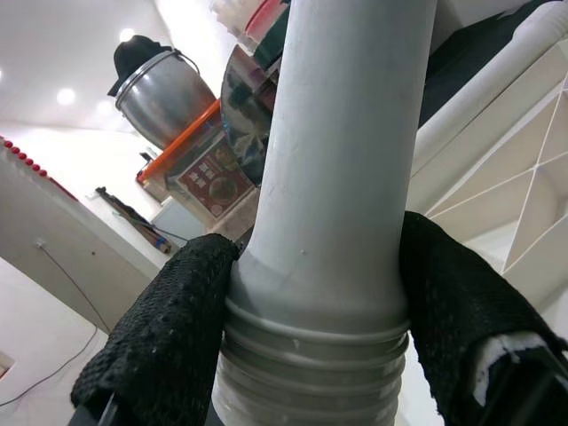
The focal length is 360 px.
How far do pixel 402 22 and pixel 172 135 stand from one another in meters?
1.14

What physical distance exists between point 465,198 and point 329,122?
0.26 m

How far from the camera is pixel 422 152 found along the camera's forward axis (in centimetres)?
33.7

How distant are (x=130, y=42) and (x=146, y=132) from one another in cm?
27.8

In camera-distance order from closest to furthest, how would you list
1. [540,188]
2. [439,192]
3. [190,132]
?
[540,188] → [439,192] → [190,132]

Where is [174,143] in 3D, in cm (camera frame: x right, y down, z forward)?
(-34.5, -20.8, 107.8)

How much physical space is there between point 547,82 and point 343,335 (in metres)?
0.35

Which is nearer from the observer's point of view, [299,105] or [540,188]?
[299,105]

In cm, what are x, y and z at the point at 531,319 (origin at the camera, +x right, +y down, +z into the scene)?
(4.2, 1.8, 6.2)

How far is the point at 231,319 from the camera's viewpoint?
0.08m

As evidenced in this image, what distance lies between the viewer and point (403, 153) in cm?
8.0

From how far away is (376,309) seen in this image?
0.250ft

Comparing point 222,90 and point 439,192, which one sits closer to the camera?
point 439,192

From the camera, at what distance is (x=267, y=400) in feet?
0.26

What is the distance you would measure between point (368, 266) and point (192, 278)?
3.7 centimetres

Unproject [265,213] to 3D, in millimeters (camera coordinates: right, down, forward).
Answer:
(-5, 0, 83)

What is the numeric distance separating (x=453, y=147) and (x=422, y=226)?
283 millimetres

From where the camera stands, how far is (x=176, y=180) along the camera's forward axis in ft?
3.60

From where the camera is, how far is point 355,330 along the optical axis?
7.4 centimetres

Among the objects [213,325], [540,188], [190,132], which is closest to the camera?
[213,325]

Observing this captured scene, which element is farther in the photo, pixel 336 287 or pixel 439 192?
pixel 439 192

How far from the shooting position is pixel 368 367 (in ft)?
0.25

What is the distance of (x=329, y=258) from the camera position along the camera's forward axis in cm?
7.6
